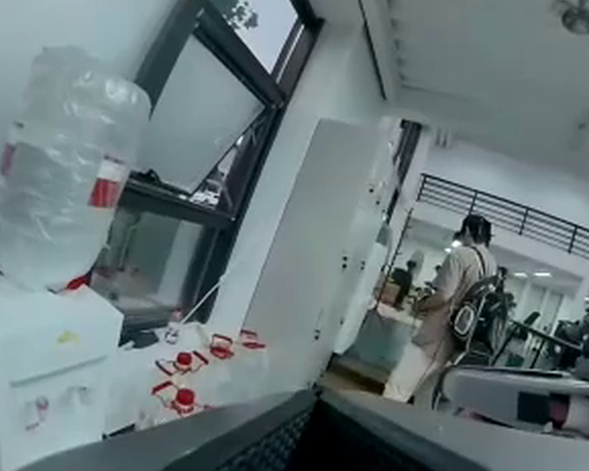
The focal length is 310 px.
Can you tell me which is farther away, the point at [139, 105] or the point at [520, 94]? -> the point at [520, 94]
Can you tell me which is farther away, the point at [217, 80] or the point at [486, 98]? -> the point at [486, 98]
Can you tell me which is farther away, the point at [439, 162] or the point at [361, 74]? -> the point at [439, 162]
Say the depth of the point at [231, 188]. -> 1.95 m
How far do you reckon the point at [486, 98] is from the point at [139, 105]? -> 2.98 m
